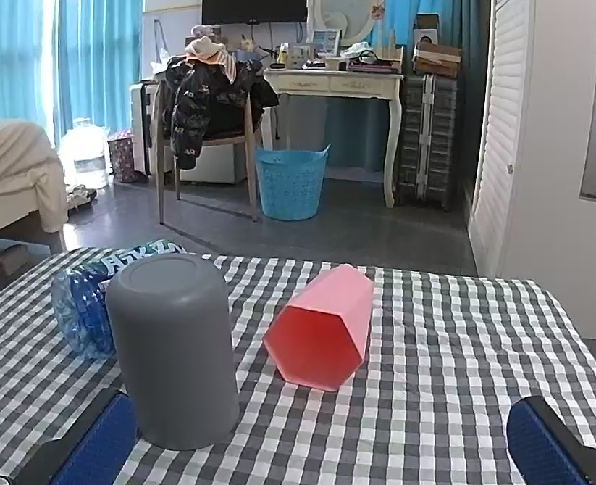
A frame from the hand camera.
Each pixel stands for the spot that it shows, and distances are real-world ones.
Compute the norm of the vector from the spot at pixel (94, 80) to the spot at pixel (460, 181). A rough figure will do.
287 centimetres
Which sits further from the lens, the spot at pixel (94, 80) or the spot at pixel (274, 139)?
the spot at pixel (94, 80)
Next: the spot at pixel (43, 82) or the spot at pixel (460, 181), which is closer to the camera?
the spot at pixel (460, 181)
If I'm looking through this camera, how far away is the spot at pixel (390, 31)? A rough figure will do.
237 centimetres
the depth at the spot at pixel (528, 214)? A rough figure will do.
111 centimetres
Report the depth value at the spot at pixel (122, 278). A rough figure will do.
23 centimetres
